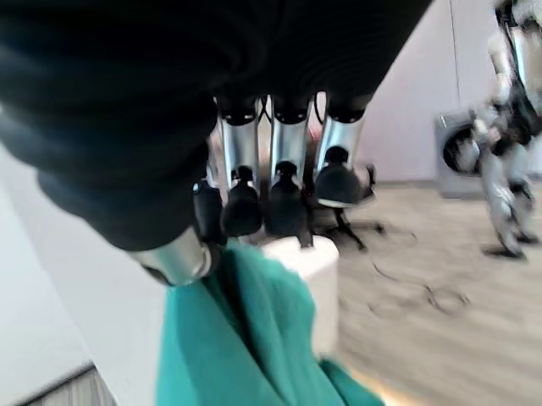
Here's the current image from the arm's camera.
**distance camera pixel [281, 127]
No need to be exact.**
112 mm.

**distance camera pixel [28, 105]
No need to be exact.**
45 mm.

**distance camera pixel [515, 278]
No need to be exact.**
1231 mm.

**distance camera pixel [174, 273]
No need to be exact.**
87 mm.

**distance camera pixel [192, 206]
No need to be exact.**
76 mm.

